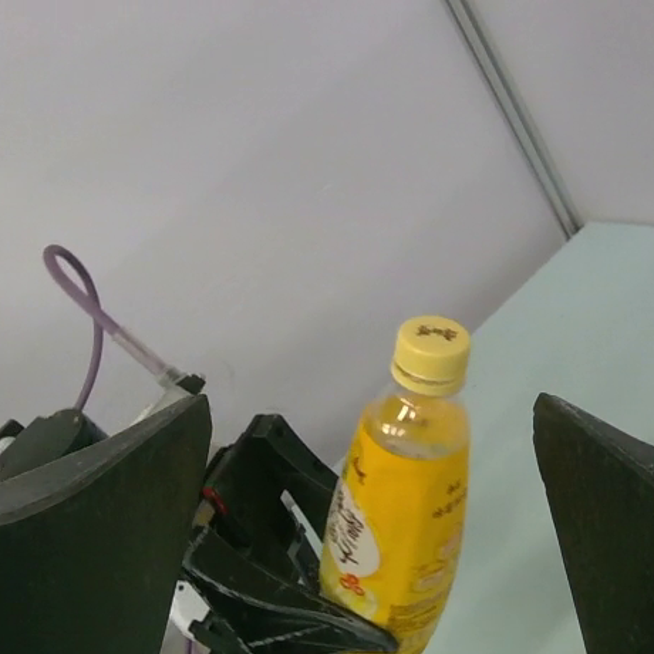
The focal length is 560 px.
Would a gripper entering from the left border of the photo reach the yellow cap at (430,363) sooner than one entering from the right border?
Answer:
no
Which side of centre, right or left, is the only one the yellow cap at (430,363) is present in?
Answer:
right
